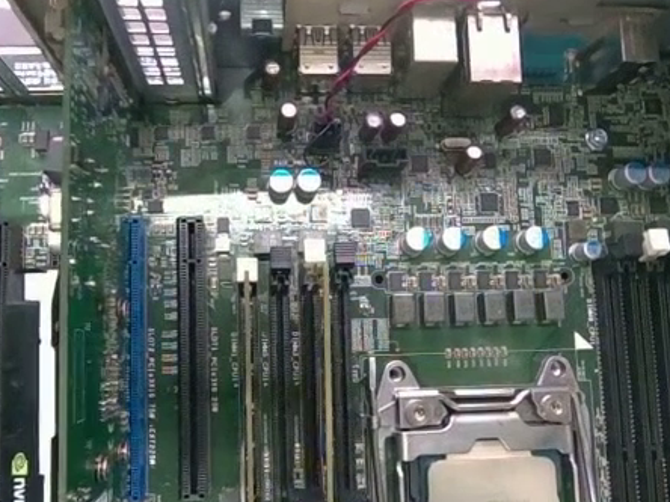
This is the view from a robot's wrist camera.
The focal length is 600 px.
Say the depth of the spot at pixel 651,501. Give it in millimeters. Answer in JSON. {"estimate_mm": 202}
Does the spot at pixel 304,492 lie beyond 74 mm of the camera? Answer in JSON. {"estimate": true}
Which is further into the scene, the spot at pixel 547,106 or the spot at pixel 454,448? Answer in JSON. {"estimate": "spot at pixel 547,106"}
Not the pixel distance, the real one: how far is the spot at pixel 454,448 from the spot at pixel 651,501 in millimeters? Answer in JSON. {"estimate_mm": 70}
Estimate depth: the spot at pixel 400,175. Give it in millimeters. Answer in JSON. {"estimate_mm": 214}
Could you tell me how far apart the spot at pixel 400,175 and the spot at pixel 353,293 really are in millimeters? Answer in JSON. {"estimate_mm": 45}
